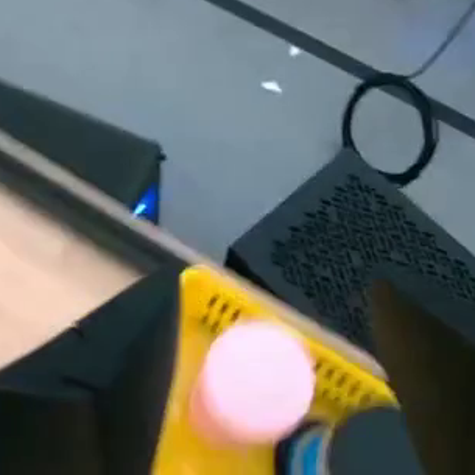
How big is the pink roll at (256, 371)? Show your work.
Real size ≈ 4.5 cm
Opposite edges: (249, 445), (262, 321)
Size in the image = √((262 - 249)² + (445 - 321)²) = 125 px
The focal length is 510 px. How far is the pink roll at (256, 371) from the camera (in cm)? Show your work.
Distance = focal length × real size / size in the image = 510 × 4.5 / 125 = 18.4 cm
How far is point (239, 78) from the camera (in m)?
1.465
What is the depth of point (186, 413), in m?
0.265
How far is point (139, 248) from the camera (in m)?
0.298
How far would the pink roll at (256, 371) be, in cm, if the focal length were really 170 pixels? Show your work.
Distance = focal length × real size / size in the image = 170 × 4.5 / 125 = 6.1 cm
